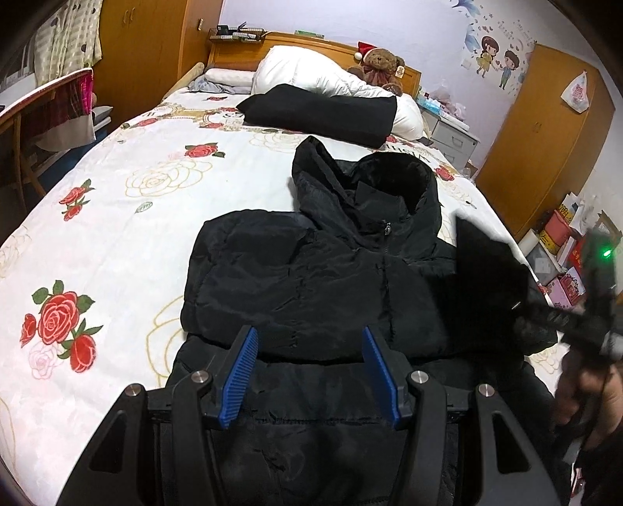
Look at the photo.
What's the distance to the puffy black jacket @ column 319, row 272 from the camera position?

From the lens, the puffy black jacket @ column 319, row 272 is about 247 mm away.

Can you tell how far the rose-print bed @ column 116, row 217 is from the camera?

The rose-print bed @ column 116, row 217 is at a depth of 309 mm.

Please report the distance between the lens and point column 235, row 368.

Point column 235, row 368 has a depth from the camera of 82 mm.

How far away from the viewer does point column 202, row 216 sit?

The camera sees point column 202, row 216 at a depth of 347 mm.

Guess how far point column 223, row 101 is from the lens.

From the viewpoint of this photo, point column 223, row 101 is 892 mm away.

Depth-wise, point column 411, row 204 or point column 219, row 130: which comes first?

For point column 411, row 204 versus point column 219, row 130, closer to the camera is point column 411, row 204.

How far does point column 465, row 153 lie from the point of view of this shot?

The camera sees point column 465, row 153 at a depth of 1235 mm.

